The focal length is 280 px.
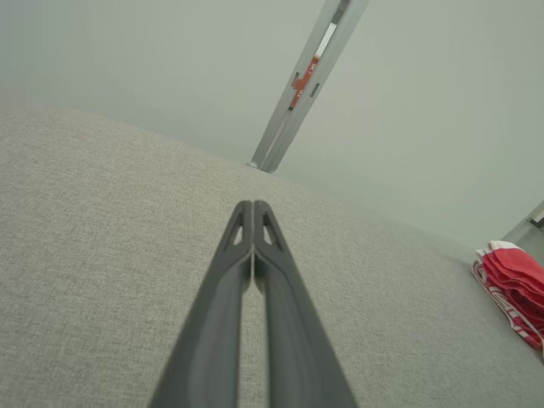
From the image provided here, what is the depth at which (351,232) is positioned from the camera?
1.362 feet

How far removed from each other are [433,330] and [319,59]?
1.934ft

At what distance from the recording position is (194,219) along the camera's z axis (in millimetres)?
279

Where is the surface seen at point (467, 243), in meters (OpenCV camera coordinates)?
(0.730, 0.147, 1.102)

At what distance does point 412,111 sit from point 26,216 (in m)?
0.839

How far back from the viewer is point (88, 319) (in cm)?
16.7

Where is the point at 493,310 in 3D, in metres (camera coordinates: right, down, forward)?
(0.326, 0.157, 0.435)

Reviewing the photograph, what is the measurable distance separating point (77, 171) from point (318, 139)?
62.3 cm

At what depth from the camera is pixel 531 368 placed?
36.2cm

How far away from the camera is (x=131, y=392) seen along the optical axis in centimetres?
15.2

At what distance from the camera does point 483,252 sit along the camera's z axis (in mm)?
499

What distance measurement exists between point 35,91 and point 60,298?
0.696 m

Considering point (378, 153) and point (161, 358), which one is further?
point (378, 153)

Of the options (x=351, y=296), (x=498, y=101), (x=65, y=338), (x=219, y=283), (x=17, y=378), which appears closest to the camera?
(x=219, y=283)

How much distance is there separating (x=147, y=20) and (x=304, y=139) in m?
0.470

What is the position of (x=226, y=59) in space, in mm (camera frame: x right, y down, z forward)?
(-104, -340, 630)

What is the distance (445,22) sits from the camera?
25.38 inches

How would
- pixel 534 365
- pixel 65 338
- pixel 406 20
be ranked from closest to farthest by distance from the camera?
pixel 65 338 < pixel 534 365 < pixel 406 20

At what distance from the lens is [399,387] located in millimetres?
242

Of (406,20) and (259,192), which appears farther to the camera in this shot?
(406,20)

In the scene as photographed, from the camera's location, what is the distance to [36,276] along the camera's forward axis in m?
0.168

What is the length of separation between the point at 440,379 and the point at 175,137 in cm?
69.9

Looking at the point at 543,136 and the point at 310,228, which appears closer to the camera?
the point at 310,228
